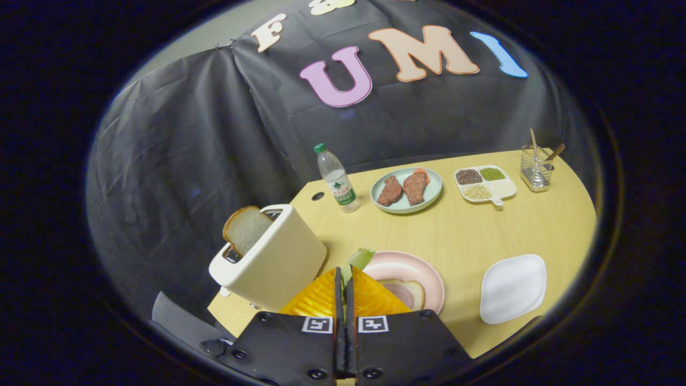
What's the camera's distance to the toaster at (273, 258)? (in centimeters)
26.6 cm
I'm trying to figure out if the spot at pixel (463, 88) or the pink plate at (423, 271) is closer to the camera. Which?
The pink plate at (423, 271)
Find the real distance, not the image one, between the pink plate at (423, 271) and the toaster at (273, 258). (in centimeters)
25.9 cm
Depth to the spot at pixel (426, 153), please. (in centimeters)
69.1 cm
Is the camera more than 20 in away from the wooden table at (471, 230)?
No
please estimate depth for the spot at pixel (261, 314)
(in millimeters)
62 mm
